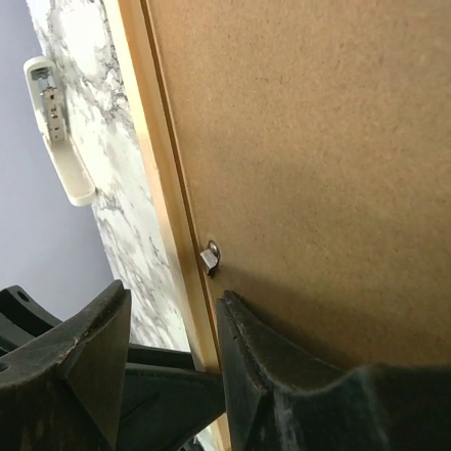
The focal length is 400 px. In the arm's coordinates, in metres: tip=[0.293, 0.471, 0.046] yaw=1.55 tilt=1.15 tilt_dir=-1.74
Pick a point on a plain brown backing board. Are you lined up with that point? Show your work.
Plain brown backing board: pixel (343, 128)
Where the gripper would land if lowered straight down: (193, 293)
Offset right in the image: about 0.043 m
Offset up in the image: about 0.083 m
Image right, in the arm's axes = (cos(yaw), sin(yaw)) = (cos(1.55), sin(1.55)) = (0.021, 1.000)
Image up, in the arm's axes = (-sin(yaw), cos(yaw)) = (-1.000, 0.021)
Move = offset right * image right + offset up * image up = 0.043 * (0.021, 1.000) + 0.083 * (-1.000, 0.021) = (-0.082, 0.045) m
Target = tip + move = (0.293, 0.471) + (-0.082, 0.045) = (0.211, 0.516) m
Length of the move = sqrt((-0.082)^2 + 0.045^2) = 0.094 m
Lined up (within 0.02 m)? 0.094 >= 0.02, so no
